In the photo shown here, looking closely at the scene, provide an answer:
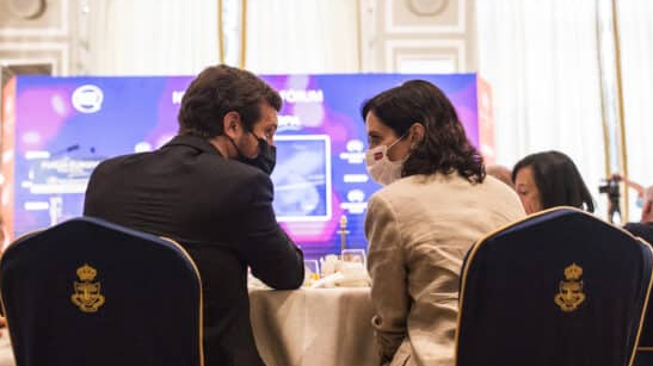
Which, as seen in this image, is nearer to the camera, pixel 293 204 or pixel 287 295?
pixel 287 295

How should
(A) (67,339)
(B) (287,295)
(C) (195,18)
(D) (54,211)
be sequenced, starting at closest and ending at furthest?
(A) (67,339) → (B) (287,295) → (D) (54,211) → (C) (195,18)

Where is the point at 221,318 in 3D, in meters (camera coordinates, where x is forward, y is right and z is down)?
(1.50, -0.20, 0.27)

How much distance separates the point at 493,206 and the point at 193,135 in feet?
2.25

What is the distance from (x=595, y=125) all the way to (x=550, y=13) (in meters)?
1.19

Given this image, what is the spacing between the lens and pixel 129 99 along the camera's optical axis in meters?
6.04

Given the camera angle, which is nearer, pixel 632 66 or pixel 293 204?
pixel 293 204

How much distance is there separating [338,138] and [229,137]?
423 centimetres

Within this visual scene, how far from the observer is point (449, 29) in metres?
7.70

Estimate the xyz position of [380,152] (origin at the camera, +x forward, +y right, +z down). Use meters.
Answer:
(1.89, 0.13, -0.08)

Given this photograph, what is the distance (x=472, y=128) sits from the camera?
20.0 ft

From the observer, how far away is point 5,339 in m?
1.94

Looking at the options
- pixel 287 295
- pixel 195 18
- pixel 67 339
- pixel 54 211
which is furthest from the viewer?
pixel 195 18

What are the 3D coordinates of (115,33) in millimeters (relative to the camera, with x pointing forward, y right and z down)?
(7413, -2025, -1430)

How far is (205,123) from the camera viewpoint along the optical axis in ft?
5.84

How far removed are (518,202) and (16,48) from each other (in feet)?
22.5

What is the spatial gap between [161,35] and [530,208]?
5.47 meters

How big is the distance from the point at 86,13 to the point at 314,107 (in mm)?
2846

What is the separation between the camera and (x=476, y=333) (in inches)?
52.2

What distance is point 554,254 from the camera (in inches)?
51.8

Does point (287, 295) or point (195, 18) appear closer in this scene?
point (287, 295)

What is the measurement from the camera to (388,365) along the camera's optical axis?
1602mm

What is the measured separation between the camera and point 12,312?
141cm
